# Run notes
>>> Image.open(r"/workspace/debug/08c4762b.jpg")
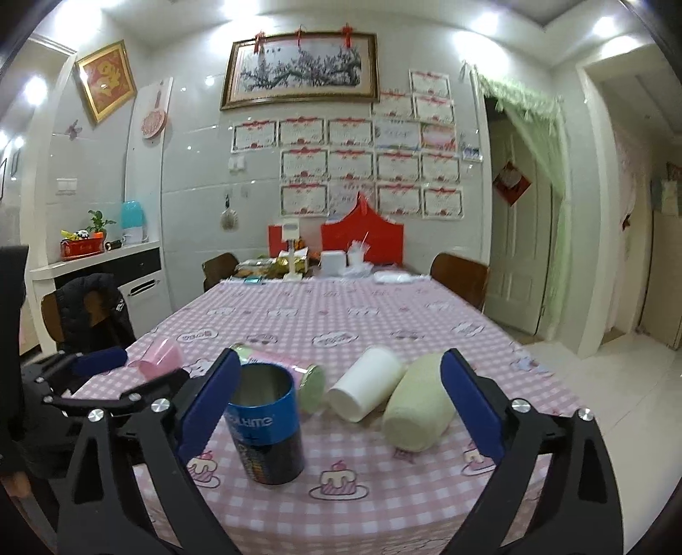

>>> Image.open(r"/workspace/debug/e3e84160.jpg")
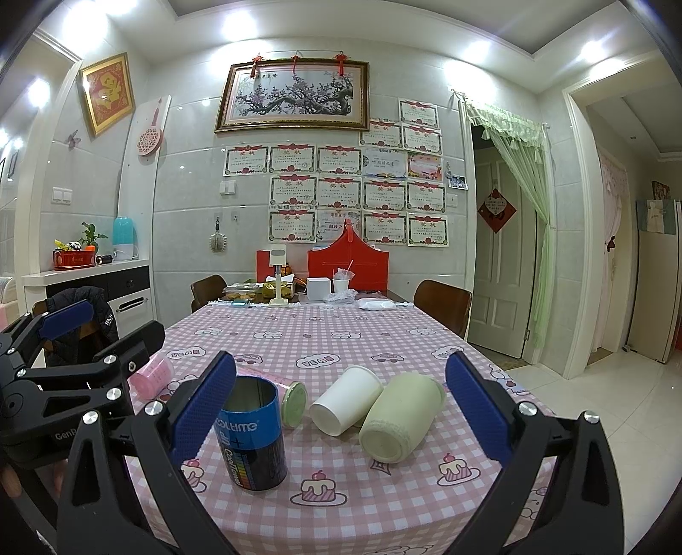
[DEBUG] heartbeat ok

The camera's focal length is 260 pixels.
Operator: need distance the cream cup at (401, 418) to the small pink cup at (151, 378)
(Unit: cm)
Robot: Roughly 36.8 centimeters.
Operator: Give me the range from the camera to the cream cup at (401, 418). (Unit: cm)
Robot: About 24.6 centimeters from the camera.
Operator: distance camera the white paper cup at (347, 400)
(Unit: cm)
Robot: Roughly 31.0 centimeters.
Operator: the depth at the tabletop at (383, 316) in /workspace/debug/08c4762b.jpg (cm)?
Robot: About 64.8 centimeters from the camera.
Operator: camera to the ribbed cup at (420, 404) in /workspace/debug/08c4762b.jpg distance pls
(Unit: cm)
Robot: It's 23.1 centimeters away.
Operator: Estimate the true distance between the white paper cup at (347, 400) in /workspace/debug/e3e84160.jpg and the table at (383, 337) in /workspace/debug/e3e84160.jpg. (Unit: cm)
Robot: About 39.2 centimeters, straight-line.
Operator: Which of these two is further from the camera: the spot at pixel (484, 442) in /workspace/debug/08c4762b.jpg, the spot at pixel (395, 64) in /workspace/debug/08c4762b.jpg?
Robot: The spot at pixel (395, 64) in /workspace/debug/08c4762b.jpg, it's more distant.
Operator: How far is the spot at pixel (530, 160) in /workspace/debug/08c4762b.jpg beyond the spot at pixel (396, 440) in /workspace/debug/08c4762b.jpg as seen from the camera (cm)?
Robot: That's about 145.6 centimeters.
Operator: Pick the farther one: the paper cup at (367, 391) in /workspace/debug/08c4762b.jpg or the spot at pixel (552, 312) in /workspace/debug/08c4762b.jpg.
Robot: It would be the spot at pixel (552, 312) in /workspace/debug/08c4762b.jpg.
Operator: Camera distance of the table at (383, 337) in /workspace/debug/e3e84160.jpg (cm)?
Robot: I'd say 68.7 centimeters.
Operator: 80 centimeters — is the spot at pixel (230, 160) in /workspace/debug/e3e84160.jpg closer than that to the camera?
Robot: No
